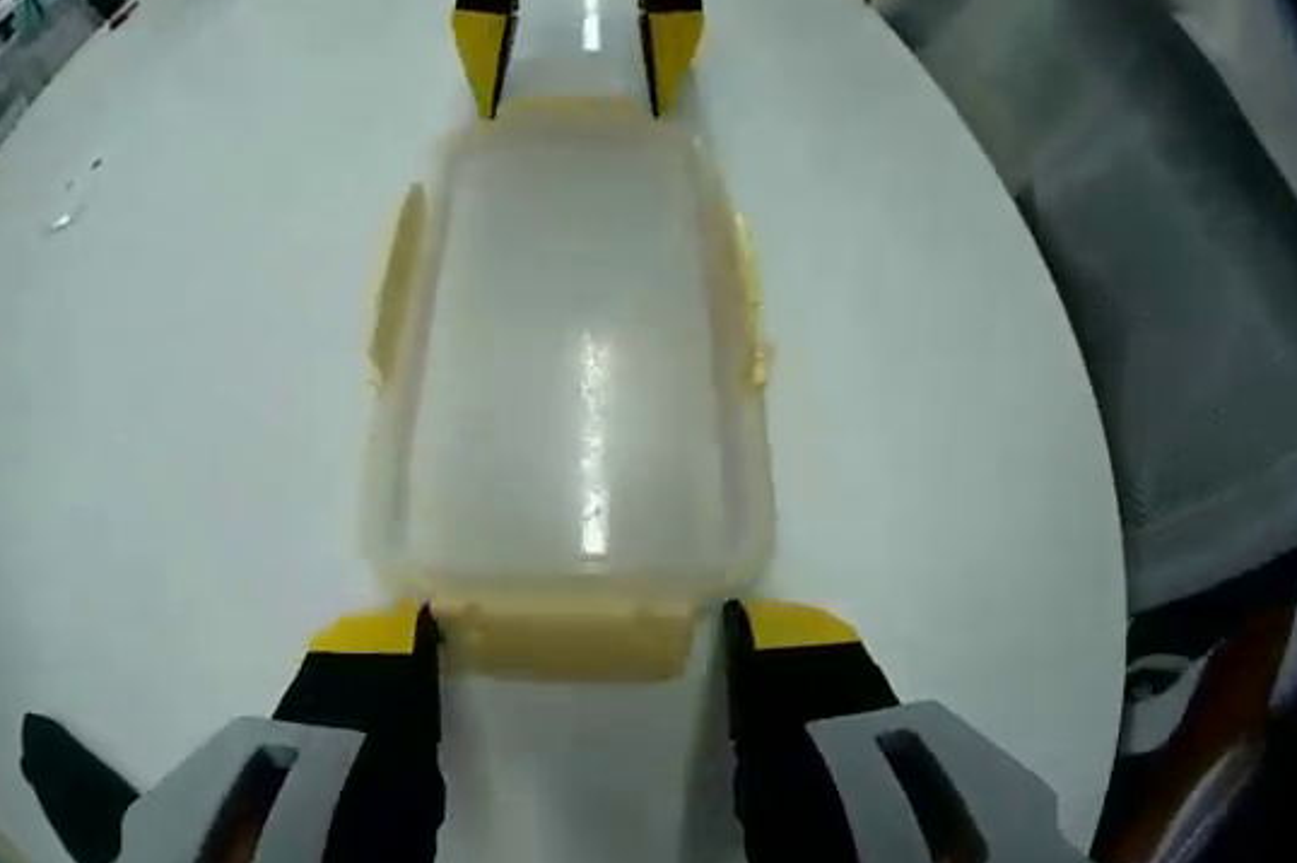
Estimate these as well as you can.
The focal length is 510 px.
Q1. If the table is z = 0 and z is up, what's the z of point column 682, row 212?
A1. 0 mm

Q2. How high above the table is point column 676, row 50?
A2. 39 mm

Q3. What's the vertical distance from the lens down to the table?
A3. 136 mm

